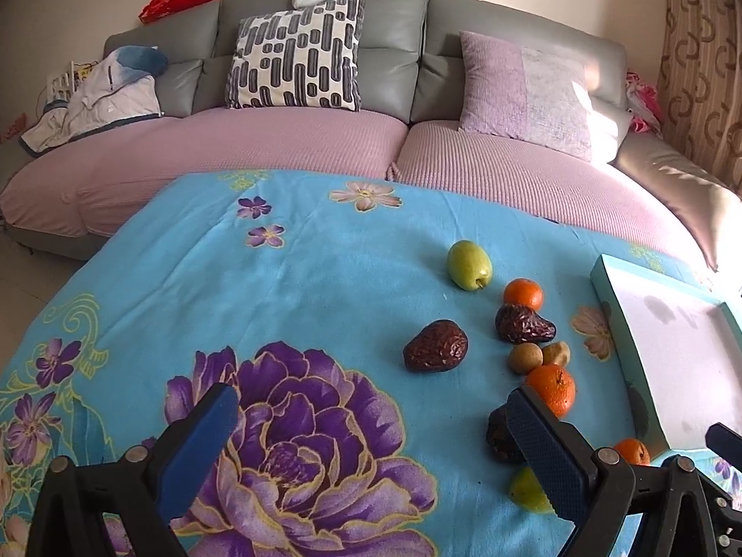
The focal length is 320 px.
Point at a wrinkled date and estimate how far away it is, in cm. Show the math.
Location: (438, 348)
Endpoints: (414, 371), (460, 328)
Size in the image = sqrt((460 - 414)^2 + (371 - 328)^2) = 63 px
Actual size: about 4.2 cm
Distance from the camera = focal length * actual size / size in the image = 320 * 4.2 / 63 = 21.3 cm
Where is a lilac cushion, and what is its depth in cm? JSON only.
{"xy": [526, 94], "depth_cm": 64.0}
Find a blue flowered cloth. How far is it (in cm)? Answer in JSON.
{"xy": [357, 481], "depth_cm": 15.4}
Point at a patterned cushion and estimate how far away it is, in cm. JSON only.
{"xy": [292, 56], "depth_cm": 67.7}
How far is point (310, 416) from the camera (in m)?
0.179
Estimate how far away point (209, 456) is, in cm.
8.0
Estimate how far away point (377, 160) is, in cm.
55.4
